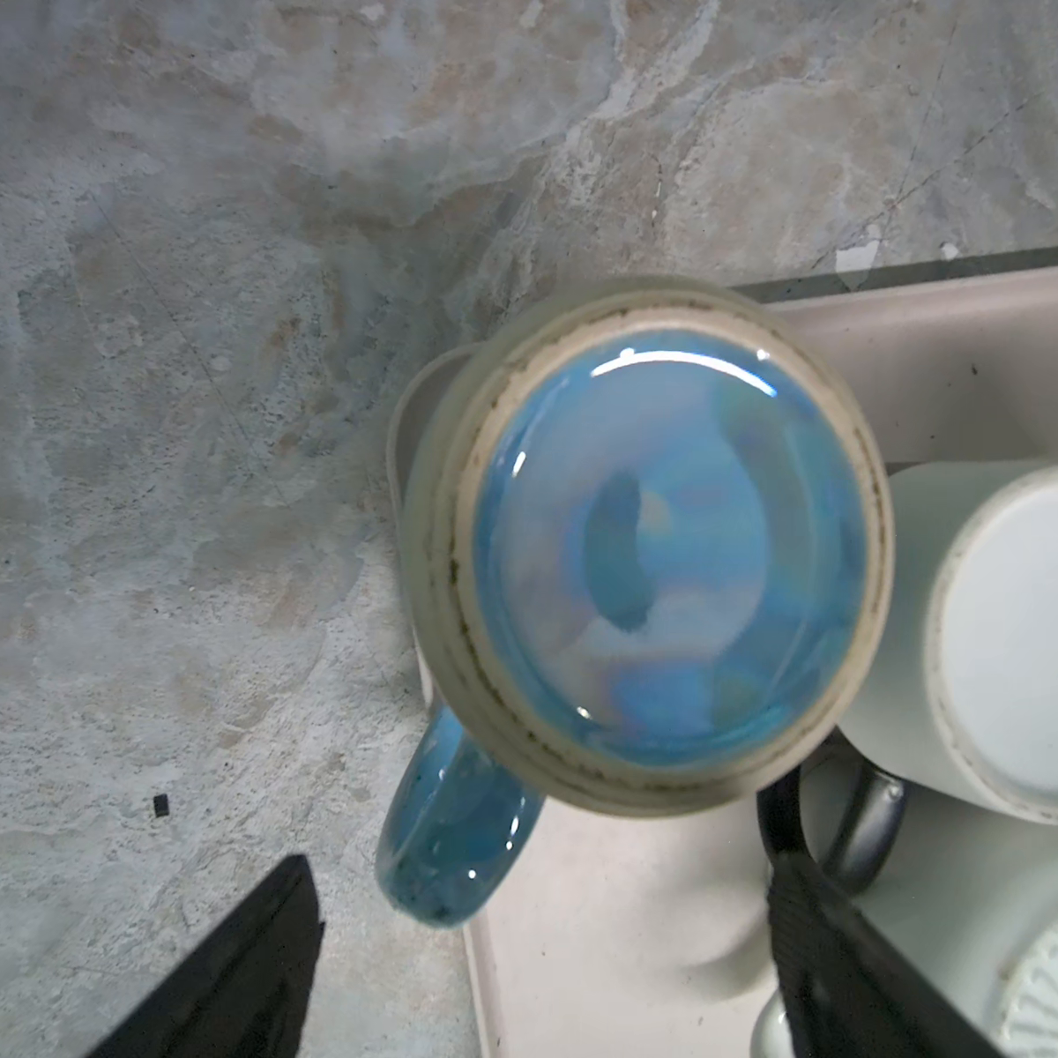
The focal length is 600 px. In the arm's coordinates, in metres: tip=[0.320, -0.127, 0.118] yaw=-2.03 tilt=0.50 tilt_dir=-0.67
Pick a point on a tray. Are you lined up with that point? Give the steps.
Tray: pixel (619, 942)
Going straight down, the gripper lands at: (525, 845)
Error right in the picture ≈ 0.042 m
Error up in the picture ≈ -0.076 m
Picture right, in the arm's axes = (cos(yaw), sin(yaw)) = (cos(-2.03), sin(-2.03)) = (-0.443, -0.896)
Picture up, in the arm's axes = (-sin(yaw), cos(yaw)) = (0.896, -0.443)
Move = error right × picture right + error up × picture up = 0.042 × (-0.443, -0.896) + (-0.076) × (0.896, -0.443) = (-0.087, -0.004) m
Target = tip + move = (0.320, -0.127) + (-0.087, -0.004) = (0.233, -0.131) m
Length of the move = √((-0.087)² + (-0.004)²) = 0.087 m
Lined up (within 0.02 m)? 0.087 ≥ 0.02, so no
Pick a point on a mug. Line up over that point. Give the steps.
Mug: pixel (649, 512)
Going straight down, the gripper lands at: (525, 845)
Error right in the picture ≈ 0.017 m
Error up in the picture ≈ 0.055 m
Picture right, in the arm's axes = (cos(yaw), sin(yaw)) = (cos(-2.03), sin(-2.03)) = (-0.443, -0.896)
Picture up, in the arm's axes = (-sin(yaw), cos(yaw)) = (0.896, -0.443)
Move = error right × picture right + error up × picture up = 0.017 × (-0.443, -0.896) + 0.055 × (0.896, -0.443) = (0.042, -0.040) m
Target = tip + move = (0.320, -0.127) + (0.042, -0.040) = (0.362, -0.167) m
Length of the move = √(0.042² + (-0.040)²) = 0.058 m
Lined up already (within 0.02 m)? 0.058 ≥ 0.02, so no
